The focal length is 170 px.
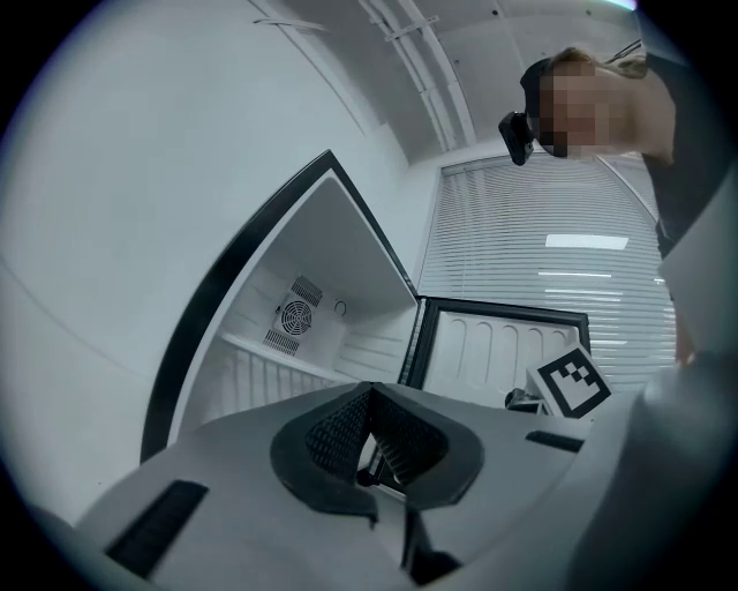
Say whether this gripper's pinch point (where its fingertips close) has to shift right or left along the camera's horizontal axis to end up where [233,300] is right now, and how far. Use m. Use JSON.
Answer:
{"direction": "left", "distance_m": 0.123}

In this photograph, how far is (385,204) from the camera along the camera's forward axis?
0.95m

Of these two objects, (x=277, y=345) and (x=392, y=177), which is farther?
(x=392, y=177)

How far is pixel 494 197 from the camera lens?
672 mm

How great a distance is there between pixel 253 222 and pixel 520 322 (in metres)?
0.51

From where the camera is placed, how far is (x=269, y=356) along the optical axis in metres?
0.19

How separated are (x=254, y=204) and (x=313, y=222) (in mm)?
306

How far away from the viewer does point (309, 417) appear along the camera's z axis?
0.209 feet

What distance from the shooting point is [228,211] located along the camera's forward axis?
14.32 inches

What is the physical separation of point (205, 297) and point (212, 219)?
0.40 metres

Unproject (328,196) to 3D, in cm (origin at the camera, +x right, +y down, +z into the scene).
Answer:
(-6.0, -14.8, 23.3)

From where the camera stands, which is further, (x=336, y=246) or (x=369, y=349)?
(x=369, y=349)

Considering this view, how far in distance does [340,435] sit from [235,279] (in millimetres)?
141

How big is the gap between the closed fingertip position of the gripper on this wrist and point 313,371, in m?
0.17

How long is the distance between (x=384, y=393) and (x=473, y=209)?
0.91 meters

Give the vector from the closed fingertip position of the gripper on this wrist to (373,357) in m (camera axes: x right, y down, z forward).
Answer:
(0.003, 0.103, 0.328)

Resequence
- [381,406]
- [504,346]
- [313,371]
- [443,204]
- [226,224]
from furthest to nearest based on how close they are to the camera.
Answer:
[443,204] > [226,224] > [504,346] > [313,371] > [381,406]

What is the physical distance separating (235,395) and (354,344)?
0.32 meters

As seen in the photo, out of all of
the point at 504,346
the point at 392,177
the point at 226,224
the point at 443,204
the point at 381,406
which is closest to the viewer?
the point at 381,406

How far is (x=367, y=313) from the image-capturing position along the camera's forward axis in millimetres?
513

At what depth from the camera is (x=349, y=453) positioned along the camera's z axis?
7.8 cm

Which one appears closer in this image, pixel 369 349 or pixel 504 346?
pixel 504 346

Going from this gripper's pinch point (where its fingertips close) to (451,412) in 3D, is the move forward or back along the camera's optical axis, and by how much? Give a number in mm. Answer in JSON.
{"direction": "back", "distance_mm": 43}

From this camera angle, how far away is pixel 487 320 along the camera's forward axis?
36.2 cm

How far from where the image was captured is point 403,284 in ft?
1.29

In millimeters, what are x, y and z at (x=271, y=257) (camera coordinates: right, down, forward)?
(-210, -85, 344)

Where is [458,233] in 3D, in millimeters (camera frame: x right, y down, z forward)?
(379, -269, 667)
